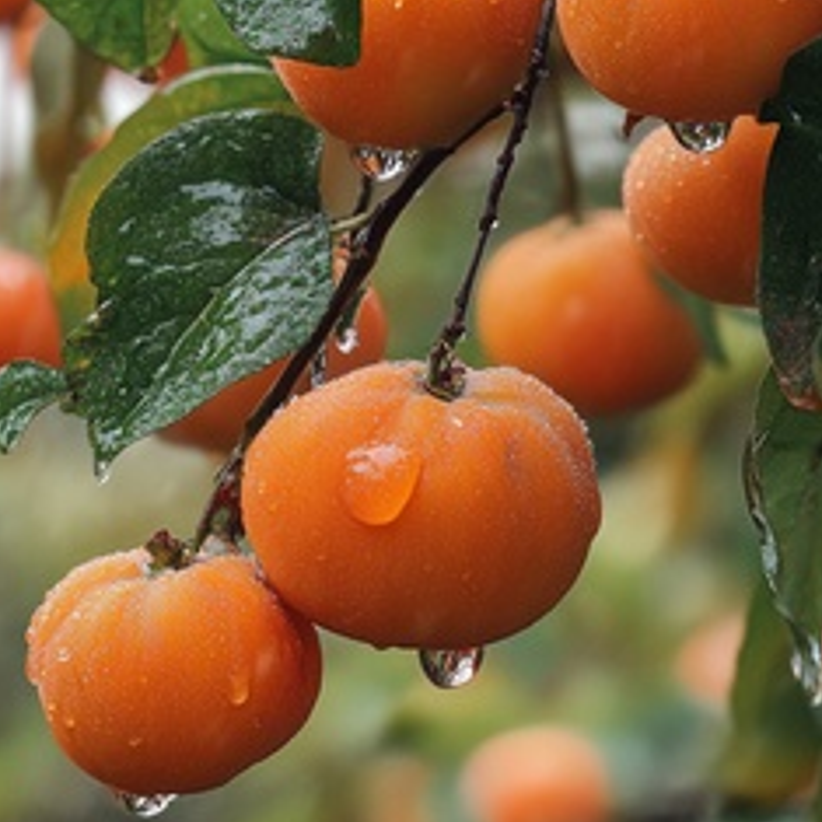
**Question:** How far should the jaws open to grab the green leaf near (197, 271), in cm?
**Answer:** My estimate is 4.9 cm.

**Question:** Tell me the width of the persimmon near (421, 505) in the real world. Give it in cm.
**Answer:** About 6.6 cm.

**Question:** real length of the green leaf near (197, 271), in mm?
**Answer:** Estimated 78 mm.

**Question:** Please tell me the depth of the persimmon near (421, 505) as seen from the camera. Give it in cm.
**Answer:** Roughly 77.7 cm.

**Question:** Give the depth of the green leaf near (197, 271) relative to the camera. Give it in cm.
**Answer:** About 83.0 cm from the camera.

